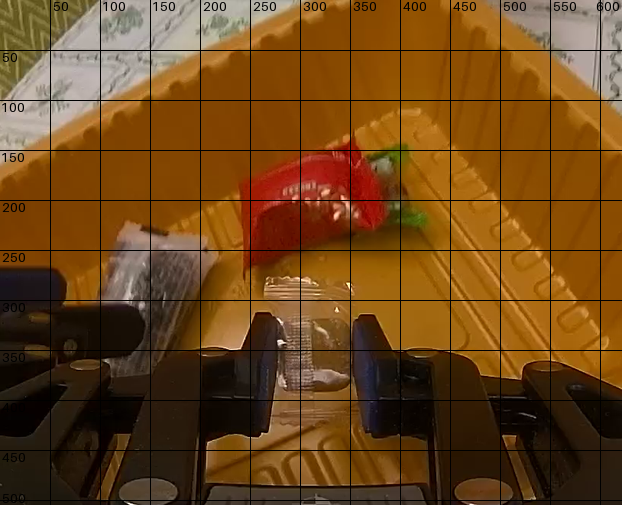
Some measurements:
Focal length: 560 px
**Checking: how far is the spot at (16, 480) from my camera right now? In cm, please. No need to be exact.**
I'd estimate 6 cm.

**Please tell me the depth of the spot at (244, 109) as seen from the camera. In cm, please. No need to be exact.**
Looks like 25 cm.

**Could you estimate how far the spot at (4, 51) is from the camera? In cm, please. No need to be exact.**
Approximately 92 cm.

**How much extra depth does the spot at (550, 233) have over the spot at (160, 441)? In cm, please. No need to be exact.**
Roughly 14 cm farther from the camera.

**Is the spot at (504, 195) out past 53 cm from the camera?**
No

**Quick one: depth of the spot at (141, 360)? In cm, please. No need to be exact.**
Roughly 22 cm from the viewpoint.

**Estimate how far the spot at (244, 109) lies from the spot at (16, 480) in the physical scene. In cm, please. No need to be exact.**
The distance is about 22 cm.

